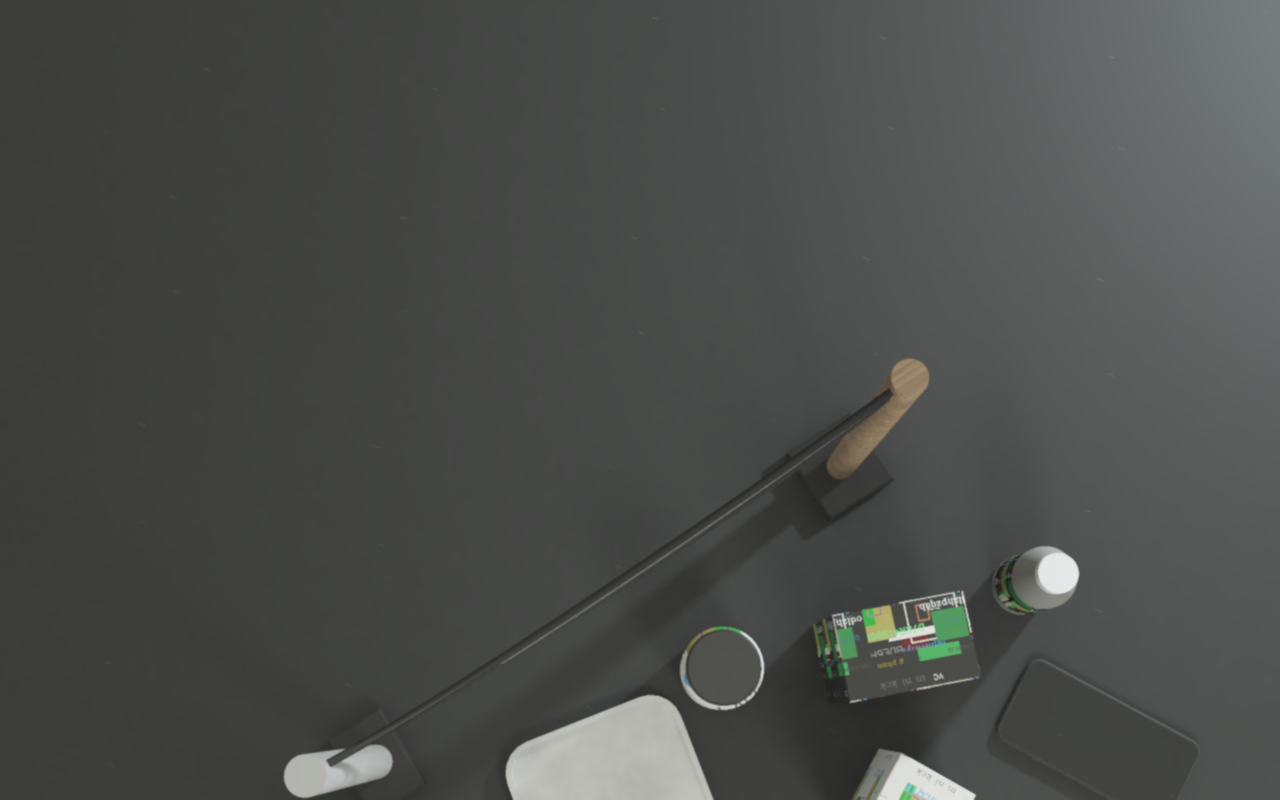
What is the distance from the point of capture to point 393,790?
1.466 metres

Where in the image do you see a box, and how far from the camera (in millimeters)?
(896,648), 1336 millimeters

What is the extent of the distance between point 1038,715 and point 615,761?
13.65 inches

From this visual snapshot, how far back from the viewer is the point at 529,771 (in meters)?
1.480

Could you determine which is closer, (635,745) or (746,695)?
(746,695)

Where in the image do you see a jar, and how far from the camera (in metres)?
(721, 668), 1.377 metres

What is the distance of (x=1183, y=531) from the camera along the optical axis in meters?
1.512

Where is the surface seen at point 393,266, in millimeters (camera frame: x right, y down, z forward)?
(-211, -114, 1554)

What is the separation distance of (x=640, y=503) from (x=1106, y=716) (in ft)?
1.372

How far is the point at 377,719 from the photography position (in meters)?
1.475

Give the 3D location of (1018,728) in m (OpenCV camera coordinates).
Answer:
(0.308, 0.267, 1.478)

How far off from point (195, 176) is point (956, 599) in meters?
0.741

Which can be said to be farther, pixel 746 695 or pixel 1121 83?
pixel 1121 83

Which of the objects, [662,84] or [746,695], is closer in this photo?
[746,695]

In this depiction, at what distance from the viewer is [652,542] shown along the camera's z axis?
4.964 ft

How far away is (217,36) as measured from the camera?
1.589 meters

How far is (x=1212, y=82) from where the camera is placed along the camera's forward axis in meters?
1.577

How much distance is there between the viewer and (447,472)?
152.4 cm
